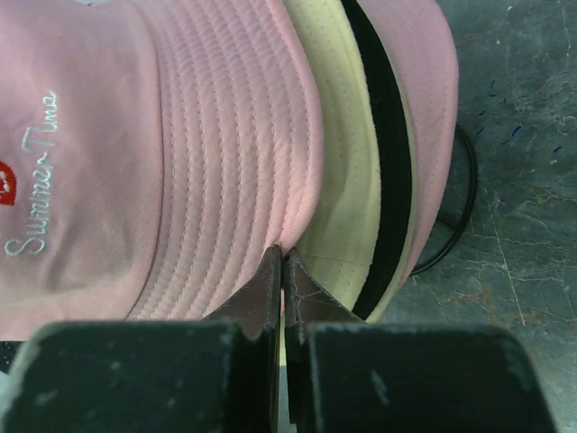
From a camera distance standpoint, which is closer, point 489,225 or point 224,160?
point 224,160

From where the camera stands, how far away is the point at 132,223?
0.143 metres

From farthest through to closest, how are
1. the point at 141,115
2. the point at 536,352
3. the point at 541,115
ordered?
the point at 541,115, the point at 536,352, the point at 141,115

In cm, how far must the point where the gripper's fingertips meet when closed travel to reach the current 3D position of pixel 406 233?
5.8

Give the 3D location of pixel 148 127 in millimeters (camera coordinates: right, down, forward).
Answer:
(-57, -36, 142)

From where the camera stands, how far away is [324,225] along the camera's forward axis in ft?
0.511

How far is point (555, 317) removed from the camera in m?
0.190

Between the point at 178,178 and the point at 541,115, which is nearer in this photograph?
the point at 178,178

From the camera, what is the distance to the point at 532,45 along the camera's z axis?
23.2 centimetres

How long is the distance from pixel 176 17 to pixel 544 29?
0.231 metres

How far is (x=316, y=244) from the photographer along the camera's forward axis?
6.22 inches

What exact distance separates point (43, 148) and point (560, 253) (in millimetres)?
255

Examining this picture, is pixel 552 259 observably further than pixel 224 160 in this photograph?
Yes

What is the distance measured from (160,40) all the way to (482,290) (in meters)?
0.236

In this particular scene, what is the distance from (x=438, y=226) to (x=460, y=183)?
0.037m

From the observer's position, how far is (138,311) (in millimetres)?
158

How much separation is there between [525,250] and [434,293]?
0.246 feet

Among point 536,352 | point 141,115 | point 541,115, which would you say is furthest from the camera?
point 541,115

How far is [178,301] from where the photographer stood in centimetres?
15.6

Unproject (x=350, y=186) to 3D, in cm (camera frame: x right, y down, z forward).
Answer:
(2.6, -1.3, 15.1)

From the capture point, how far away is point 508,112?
0.785 ft

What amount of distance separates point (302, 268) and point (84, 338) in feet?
0.284

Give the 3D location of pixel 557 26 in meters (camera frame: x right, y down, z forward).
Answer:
(0.170, -0.120, 0.220)

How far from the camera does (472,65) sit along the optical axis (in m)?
0.274

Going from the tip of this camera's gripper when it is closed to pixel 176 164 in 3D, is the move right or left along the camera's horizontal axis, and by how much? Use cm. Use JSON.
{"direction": "left", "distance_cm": 4.4}

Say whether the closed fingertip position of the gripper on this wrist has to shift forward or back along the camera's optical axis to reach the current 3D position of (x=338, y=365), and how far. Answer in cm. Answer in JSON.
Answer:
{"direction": "back", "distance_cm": 11.7}

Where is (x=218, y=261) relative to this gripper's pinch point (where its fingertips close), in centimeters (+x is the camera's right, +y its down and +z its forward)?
(-2.8, 0.2, 0.1)
